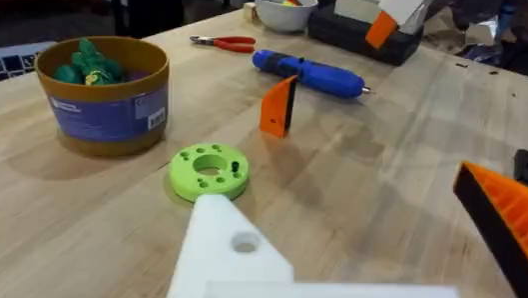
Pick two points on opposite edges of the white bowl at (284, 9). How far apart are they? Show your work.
Actual span ≈ 13.0 cm
Edge pixels: (256, 10), (312, 10)
Apparent span = 312 - 256 = 56 px
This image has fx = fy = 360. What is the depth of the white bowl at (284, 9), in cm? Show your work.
Distance = focal length * actual span / apparent span = 360 * 13.0 / 56 = 83.6 cm
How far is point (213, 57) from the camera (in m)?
0.70
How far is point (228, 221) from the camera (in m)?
0.14
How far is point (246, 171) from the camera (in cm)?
40.7
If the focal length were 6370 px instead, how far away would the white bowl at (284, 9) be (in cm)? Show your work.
Distance = focal length * actual span / apparent span = 6370 * 13.0 / 56 = 1478.8 cm
